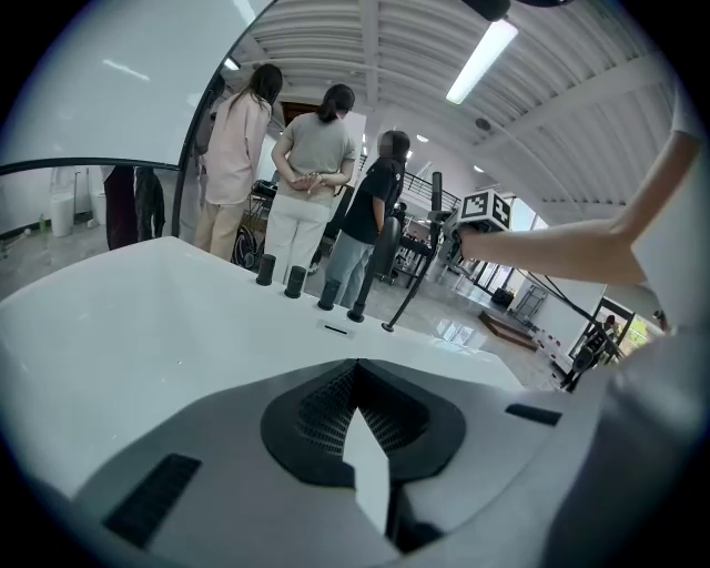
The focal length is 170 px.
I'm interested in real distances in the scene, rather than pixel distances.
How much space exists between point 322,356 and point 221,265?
40.8cm

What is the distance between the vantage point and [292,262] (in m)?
1.018

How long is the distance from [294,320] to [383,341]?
0.253m

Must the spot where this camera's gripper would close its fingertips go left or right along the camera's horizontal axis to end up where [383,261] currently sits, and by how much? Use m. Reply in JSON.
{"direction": "right", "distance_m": 0.030}

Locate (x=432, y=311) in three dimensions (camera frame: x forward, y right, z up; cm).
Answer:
(249.0, 121.0, -47.6)

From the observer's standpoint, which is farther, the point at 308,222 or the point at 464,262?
the point at 308,222

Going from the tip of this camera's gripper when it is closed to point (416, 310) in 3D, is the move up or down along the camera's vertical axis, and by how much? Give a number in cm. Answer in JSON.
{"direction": "down", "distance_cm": 36.3}

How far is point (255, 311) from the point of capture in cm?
42.1

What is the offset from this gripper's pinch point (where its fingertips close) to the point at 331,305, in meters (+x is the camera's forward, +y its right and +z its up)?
(0.351, -0.076, -0.015)

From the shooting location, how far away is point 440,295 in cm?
304.0

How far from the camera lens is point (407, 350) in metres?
0.462

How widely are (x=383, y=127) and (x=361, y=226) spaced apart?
95.33 inches

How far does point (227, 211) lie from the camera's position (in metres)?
0.772

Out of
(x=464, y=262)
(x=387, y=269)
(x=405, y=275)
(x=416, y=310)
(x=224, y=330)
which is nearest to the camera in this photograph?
(x=387, y=269)

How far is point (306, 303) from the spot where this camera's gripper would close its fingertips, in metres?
0.368

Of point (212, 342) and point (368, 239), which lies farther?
point (368, 239)

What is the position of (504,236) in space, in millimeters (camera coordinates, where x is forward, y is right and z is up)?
(211, 238, 71)

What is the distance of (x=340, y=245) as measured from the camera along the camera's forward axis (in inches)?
44.19

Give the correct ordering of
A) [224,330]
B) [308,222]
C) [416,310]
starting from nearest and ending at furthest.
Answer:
1. [224,330]
2. [308,222]
3. [416,310]

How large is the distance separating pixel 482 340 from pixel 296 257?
283.4 centimetres

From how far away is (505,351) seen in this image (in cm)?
208.0

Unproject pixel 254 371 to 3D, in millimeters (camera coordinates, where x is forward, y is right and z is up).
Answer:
(446, -319, -285)

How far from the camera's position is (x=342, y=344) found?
0.444 metres

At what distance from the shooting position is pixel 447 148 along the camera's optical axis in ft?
6.989

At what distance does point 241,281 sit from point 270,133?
5.467 metres

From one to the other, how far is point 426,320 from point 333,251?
1.638 meters

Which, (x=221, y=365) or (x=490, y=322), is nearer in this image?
(x=221, y=365)
